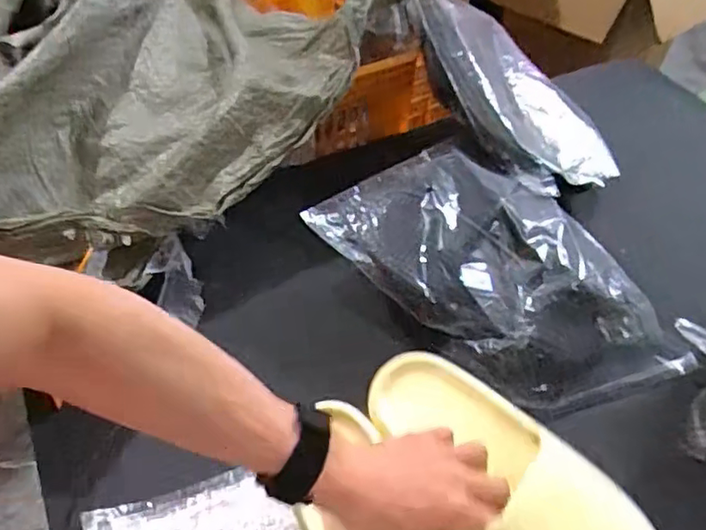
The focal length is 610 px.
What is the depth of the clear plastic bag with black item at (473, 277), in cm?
62.4
